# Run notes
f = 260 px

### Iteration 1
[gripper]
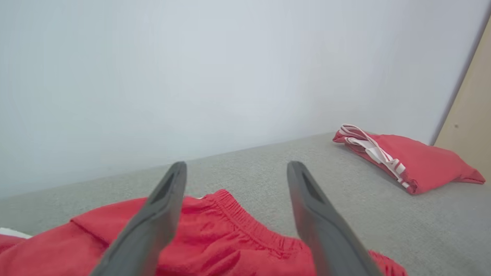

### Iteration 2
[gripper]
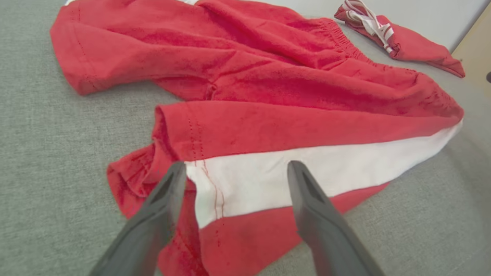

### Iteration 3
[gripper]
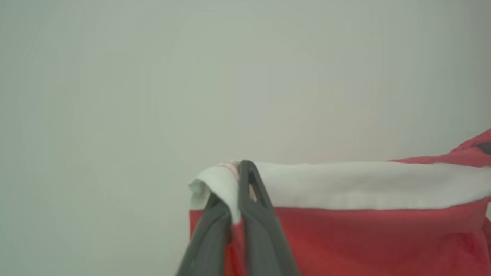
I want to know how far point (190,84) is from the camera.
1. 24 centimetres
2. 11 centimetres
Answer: 1
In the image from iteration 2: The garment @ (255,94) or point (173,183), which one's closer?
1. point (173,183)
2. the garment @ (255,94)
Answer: 1
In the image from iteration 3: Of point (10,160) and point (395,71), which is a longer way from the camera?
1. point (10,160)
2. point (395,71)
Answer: 2
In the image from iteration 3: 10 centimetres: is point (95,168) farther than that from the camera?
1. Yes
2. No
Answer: 1
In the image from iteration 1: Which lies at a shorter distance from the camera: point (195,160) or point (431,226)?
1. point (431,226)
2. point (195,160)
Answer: 1
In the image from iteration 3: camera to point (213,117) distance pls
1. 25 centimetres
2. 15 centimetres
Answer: 1
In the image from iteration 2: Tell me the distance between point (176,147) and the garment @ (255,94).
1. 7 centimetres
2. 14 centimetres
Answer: 1
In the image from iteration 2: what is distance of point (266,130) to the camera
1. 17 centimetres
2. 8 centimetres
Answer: 1
